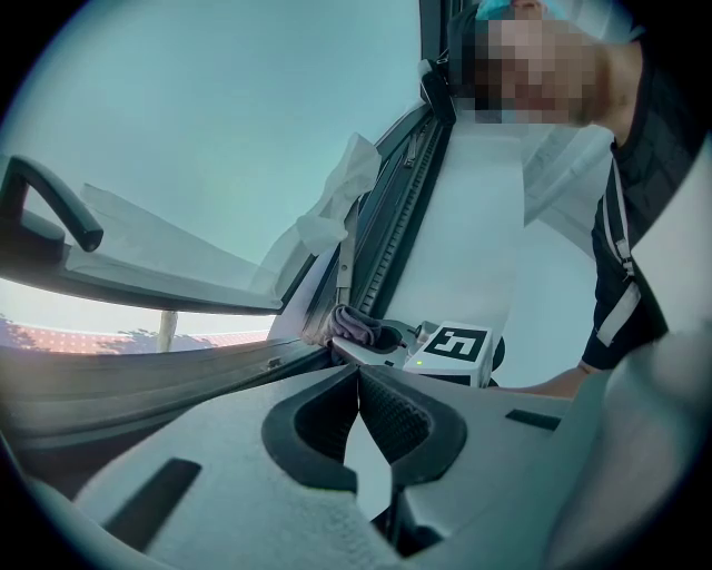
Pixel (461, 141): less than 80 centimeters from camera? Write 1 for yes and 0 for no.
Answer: 1
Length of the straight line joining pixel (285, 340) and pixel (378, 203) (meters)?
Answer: The distance is about 0.358 meters.
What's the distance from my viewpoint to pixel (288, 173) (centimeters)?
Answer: 22.6 centimeters, roughly.
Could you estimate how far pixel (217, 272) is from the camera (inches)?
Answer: Roughly 8.3 inches from the viewpoint.
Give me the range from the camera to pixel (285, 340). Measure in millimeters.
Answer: Around 304 millimeters.
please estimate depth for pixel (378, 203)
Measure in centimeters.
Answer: It's 36.6 centimeters away.
